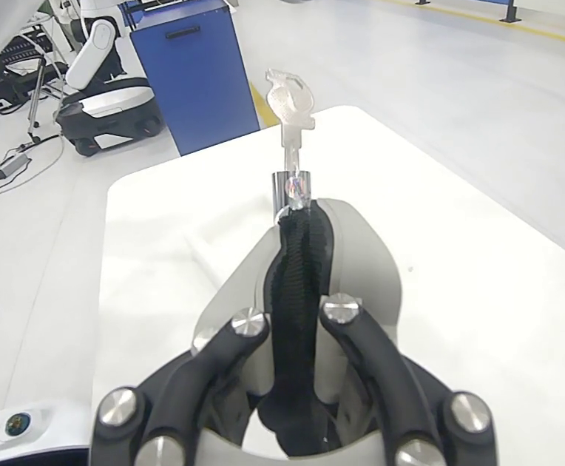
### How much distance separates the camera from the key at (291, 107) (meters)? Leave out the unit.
0.13

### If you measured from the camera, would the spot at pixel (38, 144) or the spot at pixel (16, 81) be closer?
spot at pixel (38, 144)

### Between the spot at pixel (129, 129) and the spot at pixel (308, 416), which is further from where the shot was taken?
spot at pixel (129, 129)

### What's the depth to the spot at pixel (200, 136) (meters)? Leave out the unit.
1.68

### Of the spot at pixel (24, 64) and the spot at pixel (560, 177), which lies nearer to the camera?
spot at pixel (560, 177)

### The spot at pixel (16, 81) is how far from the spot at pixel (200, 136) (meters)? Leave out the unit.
3.00

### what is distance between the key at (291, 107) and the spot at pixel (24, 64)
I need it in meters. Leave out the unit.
4.67

